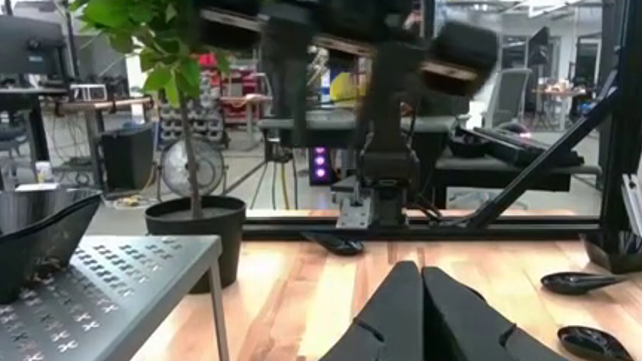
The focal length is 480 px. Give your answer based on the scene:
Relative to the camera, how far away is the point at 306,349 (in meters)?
0.488

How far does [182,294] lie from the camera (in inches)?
11.28

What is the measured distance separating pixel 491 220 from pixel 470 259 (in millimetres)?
125

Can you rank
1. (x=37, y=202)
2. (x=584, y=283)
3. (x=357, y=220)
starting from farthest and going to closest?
(x=357, y=220)
(x=584, y=283)
(x=37, y=202)

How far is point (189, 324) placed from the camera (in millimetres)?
540

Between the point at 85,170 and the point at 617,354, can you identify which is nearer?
the point at 617,354

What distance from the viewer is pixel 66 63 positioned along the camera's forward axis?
4155 mm

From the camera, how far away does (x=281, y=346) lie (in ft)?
1.622

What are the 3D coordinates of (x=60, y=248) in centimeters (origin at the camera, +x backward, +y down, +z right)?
(-28.9, 3.9, -14.6)

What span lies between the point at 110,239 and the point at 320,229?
46.6cm

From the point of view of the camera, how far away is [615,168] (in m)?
0.711

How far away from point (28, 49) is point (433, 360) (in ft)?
15.013

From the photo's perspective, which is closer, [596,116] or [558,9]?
[596,116]

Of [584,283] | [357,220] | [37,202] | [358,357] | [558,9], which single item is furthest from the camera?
[558,9]

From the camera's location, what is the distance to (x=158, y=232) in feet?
2.131

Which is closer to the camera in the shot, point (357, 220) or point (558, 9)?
point (357, 220)

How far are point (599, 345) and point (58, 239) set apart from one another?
1.493ft

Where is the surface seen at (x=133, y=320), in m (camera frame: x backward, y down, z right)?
(-0.239, 0.067, -0.089)

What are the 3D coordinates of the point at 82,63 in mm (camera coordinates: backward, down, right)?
(-4381, -987, -1995)

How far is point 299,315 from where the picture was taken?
1.822 feet

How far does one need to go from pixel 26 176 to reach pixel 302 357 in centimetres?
398.1

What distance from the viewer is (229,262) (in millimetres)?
640

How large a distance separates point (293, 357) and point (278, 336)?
46mm
